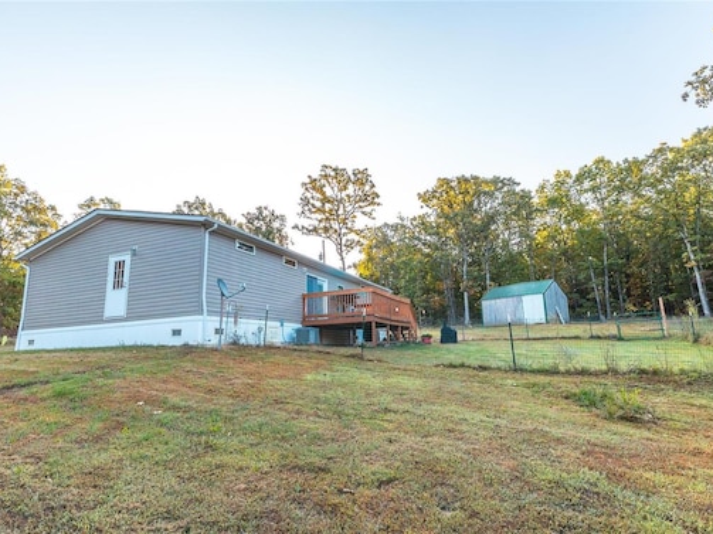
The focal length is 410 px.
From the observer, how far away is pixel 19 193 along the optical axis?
23074 mm

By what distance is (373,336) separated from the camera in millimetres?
13429

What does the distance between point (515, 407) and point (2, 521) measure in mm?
4764

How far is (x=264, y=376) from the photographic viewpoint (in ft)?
20.9

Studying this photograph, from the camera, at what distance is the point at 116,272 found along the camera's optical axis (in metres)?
11.4

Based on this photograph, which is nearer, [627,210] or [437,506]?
[437,506]

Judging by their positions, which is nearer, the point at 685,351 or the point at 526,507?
the point at 526,507

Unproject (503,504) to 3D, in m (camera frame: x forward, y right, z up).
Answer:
(2.37, 0.86, -1.39)

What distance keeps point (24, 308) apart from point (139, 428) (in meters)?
12.2

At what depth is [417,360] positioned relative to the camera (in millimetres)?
10013

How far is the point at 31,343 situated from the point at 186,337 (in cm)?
606

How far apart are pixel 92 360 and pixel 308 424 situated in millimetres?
5842

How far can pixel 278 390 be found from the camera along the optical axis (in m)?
5.41

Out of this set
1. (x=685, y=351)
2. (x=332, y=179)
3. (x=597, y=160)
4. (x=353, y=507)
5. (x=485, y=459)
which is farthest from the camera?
(x=597, y=160)

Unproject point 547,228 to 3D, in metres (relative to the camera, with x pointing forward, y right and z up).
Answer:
(38.52, 18.18, 3.65)

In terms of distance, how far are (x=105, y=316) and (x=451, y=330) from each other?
473 inches

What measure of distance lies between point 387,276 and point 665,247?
75.0ft

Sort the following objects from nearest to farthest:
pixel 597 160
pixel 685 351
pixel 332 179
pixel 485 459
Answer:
1. pixel 485 459
2. pixel 685 351
3. pixel 332 179
4. pixel 597 160

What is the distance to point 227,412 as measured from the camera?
14.0 feet

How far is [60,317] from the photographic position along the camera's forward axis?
12.0 m

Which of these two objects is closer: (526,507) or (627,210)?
(526,507)

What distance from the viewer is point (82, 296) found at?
11.7 metres

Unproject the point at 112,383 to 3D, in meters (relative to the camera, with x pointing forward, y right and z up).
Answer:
(5.45, -3.26, -1.55)
